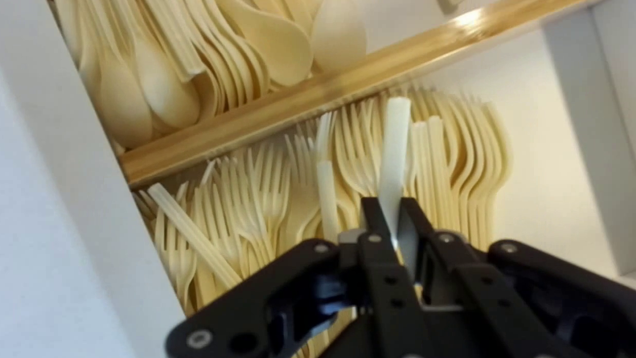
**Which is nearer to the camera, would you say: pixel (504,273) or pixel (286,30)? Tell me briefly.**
Pixel (504,273) is closer.

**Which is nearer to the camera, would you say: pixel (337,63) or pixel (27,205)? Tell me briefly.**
Pixel (27,205) is closer.

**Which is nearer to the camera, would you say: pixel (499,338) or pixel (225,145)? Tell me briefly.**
Pixel (499,338) is closer.

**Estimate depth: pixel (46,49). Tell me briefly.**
Close to 13.7 cm.

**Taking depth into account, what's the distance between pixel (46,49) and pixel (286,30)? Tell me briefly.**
About 13.6 cm.

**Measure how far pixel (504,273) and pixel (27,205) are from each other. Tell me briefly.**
About 14.9 cm apart.

